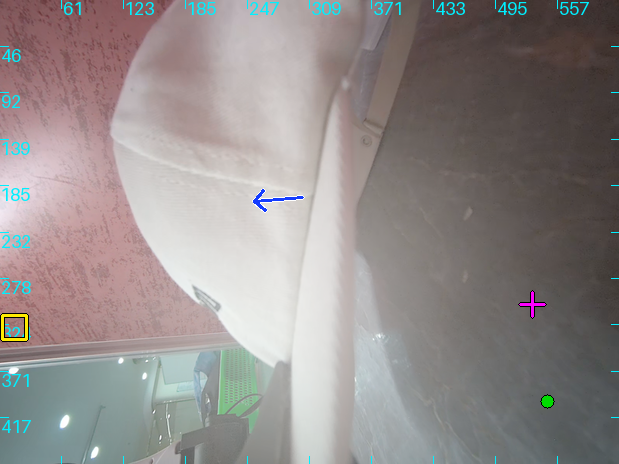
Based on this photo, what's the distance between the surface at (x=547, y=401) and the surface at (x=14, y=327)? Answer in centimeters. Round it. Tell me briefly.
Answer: Around 86 cm.
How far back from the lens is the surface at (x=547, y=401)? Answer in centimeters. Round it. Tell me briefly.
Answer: Roughly 10 cm from the viewpoint.
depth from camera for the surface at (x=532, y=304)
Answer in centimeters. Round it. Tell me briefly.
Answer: 11 cm or so.
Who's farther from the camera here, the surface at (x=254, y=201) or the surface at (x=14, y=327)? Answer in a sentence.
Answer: The surface at (x=14, y=327) is more distant.
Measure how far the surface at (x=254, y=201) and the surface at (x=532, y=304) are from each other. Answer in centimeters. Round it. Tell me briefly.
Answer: Straight line: 11 cm.
